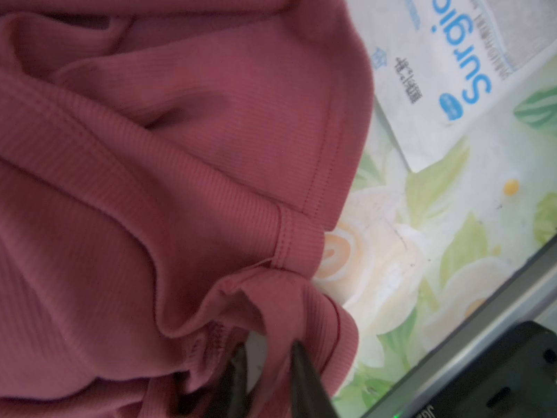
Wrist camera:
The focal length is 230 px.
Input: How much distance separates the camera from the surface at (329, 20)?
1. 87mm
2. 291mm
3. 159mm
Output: 1
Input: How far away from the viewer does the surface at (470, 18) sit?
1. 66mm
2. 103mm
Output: 2
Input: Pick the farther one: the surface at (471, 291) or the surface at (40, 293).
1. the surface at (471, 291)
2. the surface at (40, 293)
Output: 1
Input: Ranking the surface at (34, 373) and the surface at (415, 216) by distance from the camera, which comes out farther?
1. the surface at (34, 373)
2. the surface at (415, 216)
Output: 2
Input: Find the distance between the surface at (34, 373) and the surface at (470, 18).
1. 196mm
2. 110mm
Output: 1
